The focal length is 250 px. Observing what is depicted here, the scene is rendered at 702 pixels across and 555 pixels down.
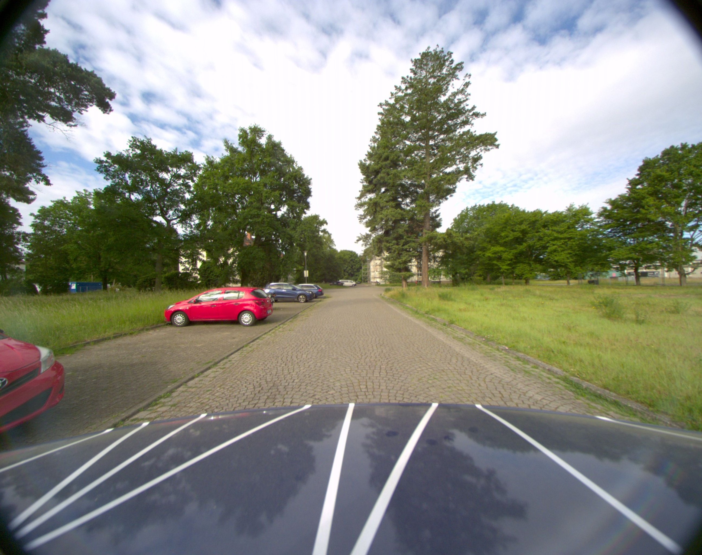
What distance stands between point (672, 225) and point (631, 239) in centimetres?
227

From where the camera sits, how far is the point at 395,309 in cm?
1460

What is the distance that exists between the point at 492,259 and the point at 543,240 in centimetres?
730

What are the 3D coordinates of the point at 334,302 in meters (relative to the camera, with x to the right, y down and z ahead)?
(-1.45, 1.76, 20.12)

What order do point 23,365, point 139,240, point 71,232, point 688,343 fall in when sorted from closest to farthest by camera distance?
point 23,365 < point 688,343 < point 139,240 < point 71,232

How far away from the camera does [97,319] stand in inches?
334

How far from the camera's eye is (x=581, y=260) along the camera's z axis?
92.8 feet

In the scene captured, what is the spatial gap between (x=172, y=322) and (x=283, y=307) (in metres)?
8.00

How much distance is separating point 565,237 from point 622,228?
584 centimetres

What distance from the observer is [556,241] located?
29333 millimetres

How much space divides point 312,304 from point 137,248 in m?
20.4

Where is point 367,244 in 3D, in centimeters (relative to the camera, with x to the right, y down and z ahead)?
(227, -539, 3725)

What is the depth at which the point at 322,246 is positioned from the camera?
3042 inches

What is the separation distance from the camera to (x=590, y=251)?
2875 cm

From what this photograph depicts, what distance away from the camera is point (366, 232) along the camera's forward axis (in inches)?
1413

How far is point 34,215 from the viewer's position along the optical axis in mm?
34304

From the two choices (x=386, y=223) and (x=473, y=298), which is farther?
(x=386, y=223)

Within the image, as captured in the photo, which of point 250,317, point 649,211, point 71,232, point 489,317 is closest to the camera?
point 250,317

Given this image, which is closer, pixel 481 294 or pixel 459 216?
pixel 481 294

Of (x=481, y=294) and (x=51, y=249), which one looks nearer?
(x=481, y=294)

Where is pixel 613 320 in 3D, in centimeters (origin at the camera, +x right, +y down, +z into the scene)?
(851, 131, 802)

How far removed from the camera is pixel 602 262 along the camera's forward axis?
1014 inches

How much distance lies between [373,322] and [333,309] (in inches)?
200
